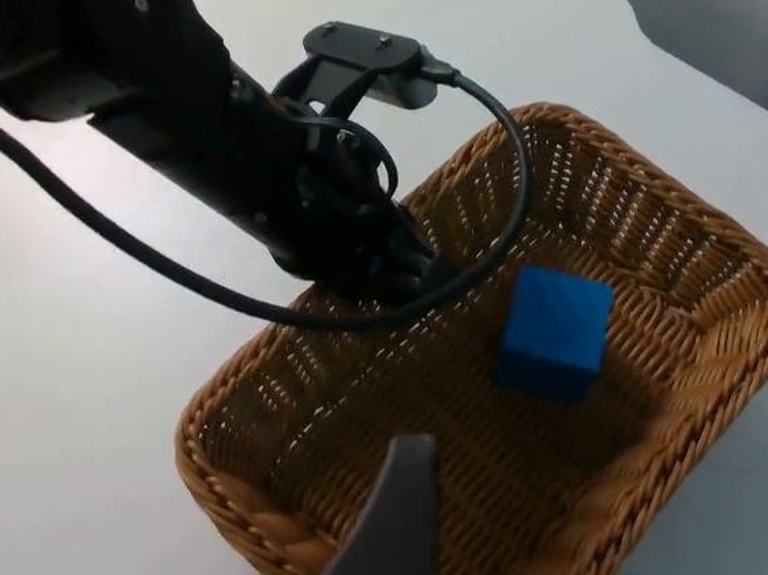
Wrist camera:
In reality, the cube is 5.0 centimetres wide.
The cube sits 42.6 centimetres from the camera.
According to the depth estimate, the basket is 46.4 centimetres from the camera.
